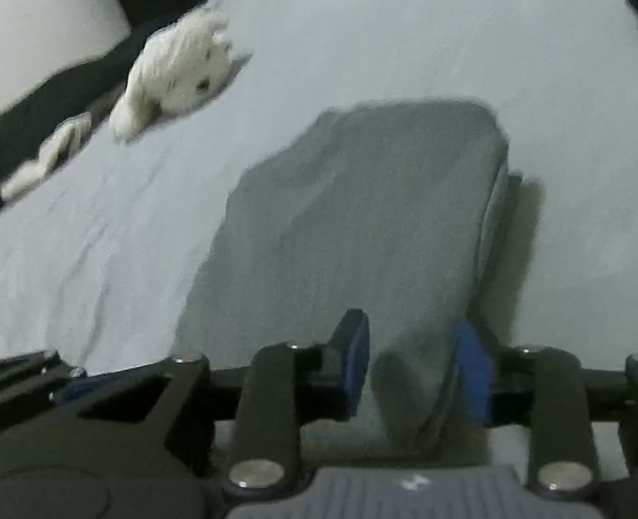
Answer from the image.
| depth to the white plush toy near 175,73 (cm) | 67.4 |
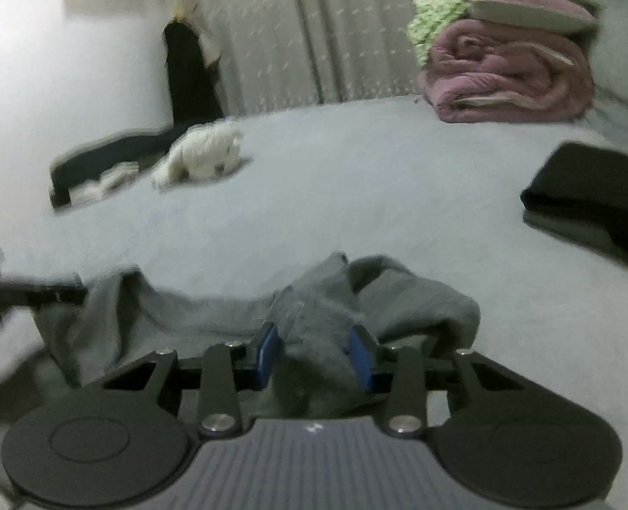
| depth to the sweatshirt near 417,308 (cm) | 14.0 |
